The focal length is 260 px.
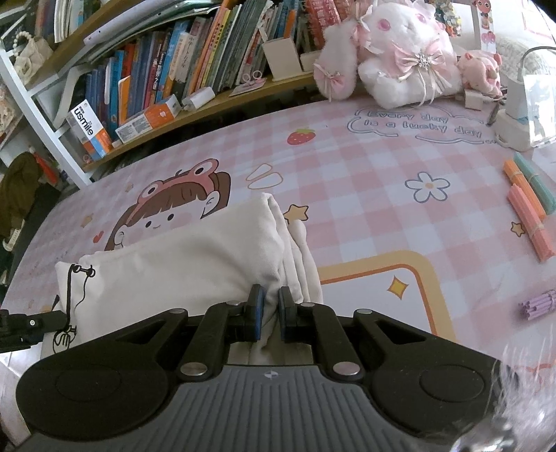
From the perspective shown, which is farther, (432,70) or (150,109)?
(150,109)

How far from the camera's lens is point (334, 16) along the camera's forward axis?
1.038ft

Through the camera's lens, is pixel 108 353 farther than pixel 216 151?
No

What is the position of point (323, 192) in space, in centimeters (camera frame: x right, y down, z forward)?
(5.1, -3.6, 24.0)

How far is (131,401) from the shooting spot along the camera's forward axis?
0.041m

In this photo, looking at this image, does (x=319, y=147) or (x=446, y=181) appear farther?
(x=319, y=147)

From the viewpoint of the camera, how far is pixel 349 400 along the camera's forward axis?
45mm

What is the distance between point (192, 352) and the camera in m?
0.062

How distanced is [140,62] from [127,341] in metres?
0.556

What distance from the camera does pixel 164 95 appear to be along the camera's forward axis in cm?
47.0

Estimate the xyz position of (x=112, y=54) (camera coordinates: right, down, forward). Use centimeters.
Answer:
(-33.6, -37.8, 38.3)

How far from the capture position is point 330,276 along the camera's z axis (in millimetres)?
181

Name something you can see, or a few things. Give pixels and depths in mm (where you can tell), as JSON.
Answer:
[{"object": "bookshelf", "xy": [167, 80], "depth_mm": 442}, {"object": "pink checked table mat", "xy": [365, 181], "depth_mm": 231}, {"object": "white charger", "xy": [521, 104]}]

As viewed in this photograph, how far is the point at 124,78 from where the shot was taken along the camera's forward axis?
1.385 feet

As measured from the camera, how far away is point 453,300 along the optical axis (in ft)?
0.442

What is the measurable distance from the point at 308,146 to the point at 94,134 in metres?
0.491

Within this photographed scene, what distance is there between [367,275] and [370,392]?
0.434 feet

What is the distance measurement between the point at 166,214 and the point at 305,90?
12.61 inches
